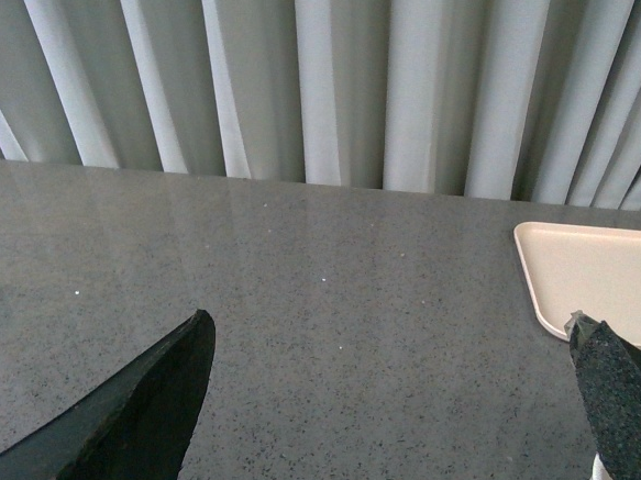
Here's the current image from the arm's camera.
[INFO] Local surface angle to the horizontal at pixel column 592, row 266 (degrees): 0°
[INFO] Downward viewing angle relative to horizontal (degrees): 32°
